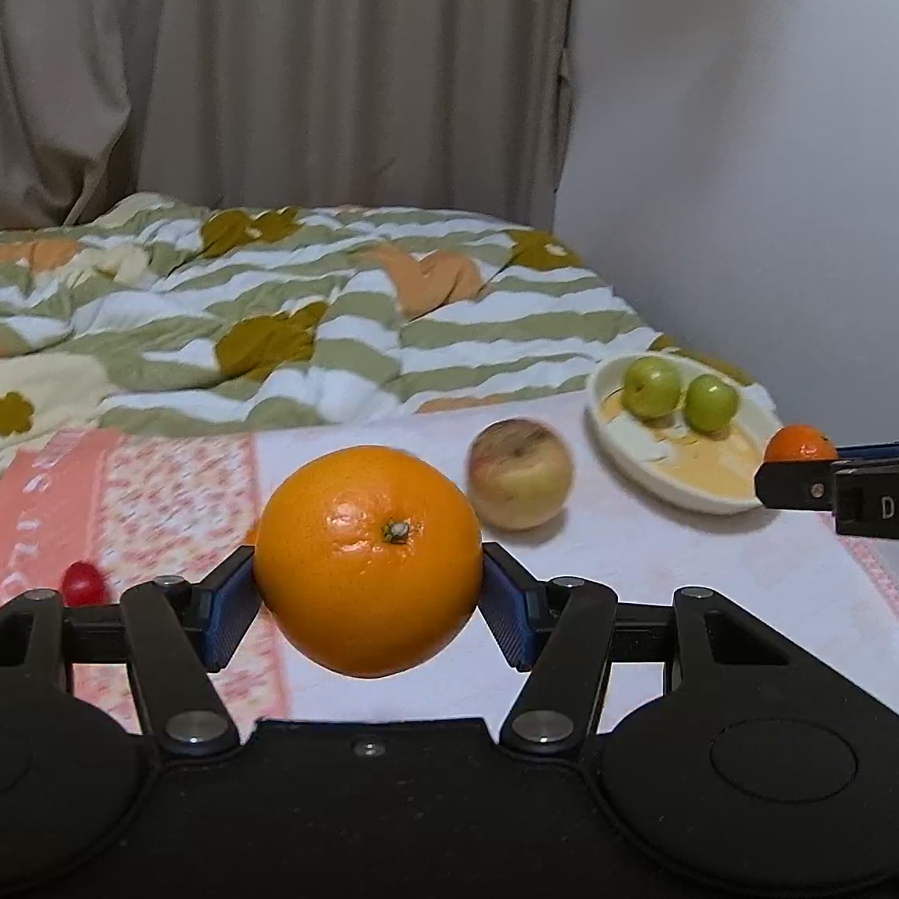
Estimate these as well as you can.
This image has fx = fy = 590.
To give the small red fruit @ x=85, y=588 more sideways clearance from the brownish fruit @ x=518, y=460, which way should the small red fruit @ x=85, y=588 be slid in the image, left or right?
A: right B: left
B
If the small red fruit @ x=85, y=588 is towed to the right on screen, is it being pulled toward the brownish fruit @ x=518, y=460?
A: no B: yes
B
